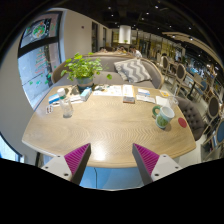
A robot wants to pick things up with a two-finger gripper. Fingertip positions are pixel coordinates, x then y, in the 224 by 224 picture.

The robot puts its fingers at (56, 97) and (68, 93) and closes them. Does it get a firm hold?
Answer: Yes

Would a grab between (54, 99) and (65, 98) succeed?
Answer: No

